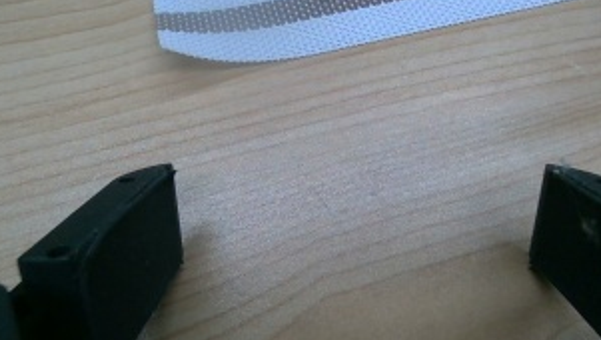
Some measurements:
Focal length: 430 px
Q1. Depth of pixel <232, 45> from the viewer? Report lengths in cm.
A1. Estimated at 13.0 centimeters.

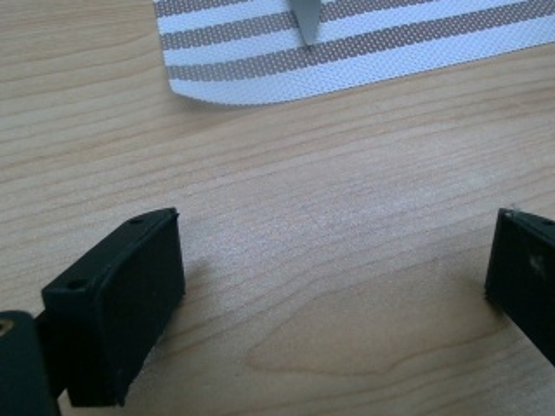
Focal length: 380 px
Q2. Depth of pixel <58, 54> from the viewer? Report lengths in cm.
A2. Estimated at 14.9 centimeters.

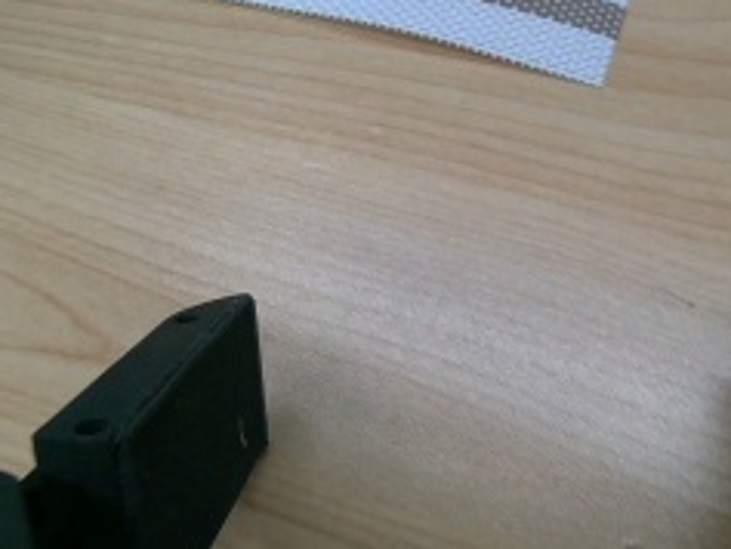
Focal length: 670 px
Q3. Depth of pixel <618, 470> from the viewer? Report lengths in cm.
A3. Estimated at 9.5 centimeters.

